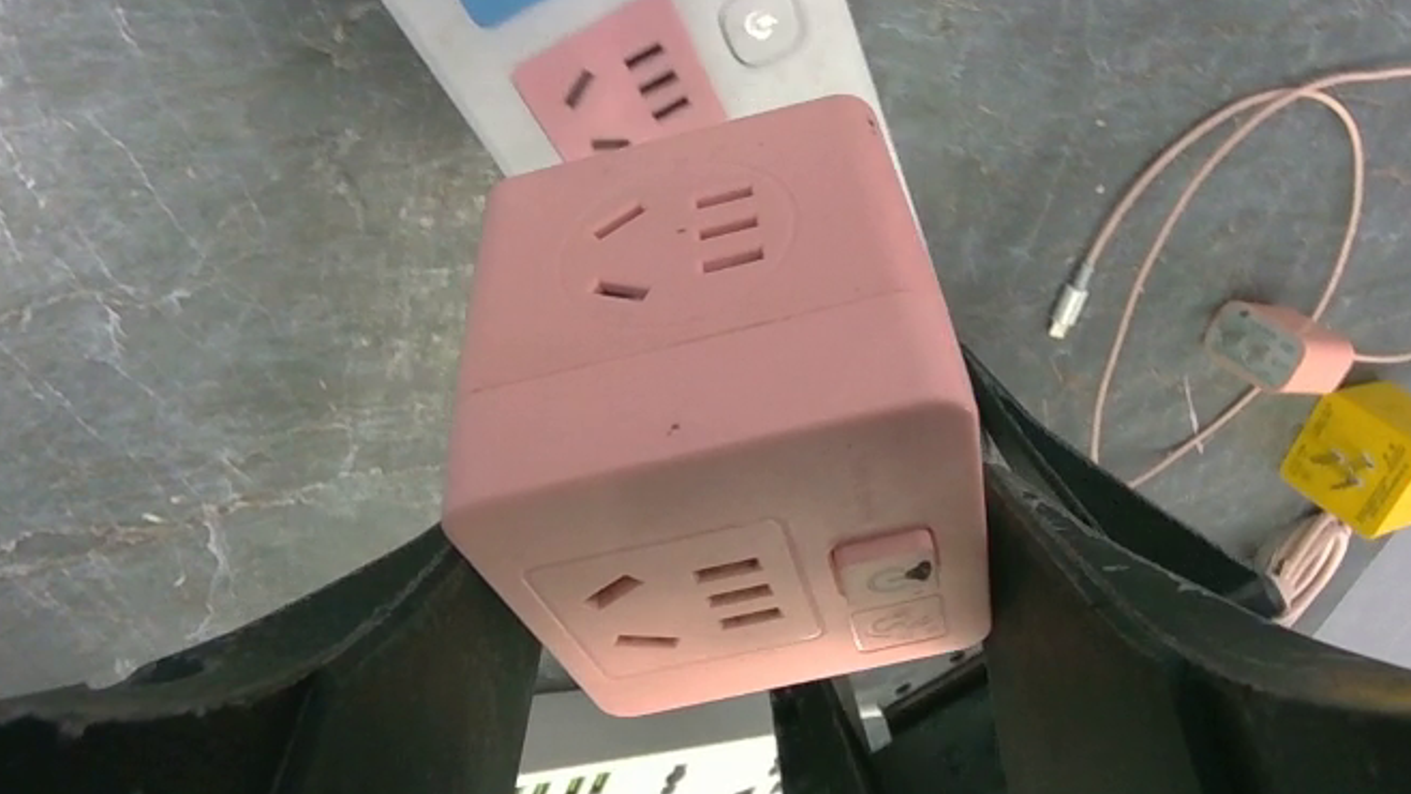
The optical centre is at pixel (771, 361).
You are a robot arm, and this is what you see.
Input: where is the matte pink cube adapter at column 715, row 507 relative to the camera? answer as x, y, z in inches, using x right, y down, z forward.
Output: (-0.2, 0.6, 4.0)
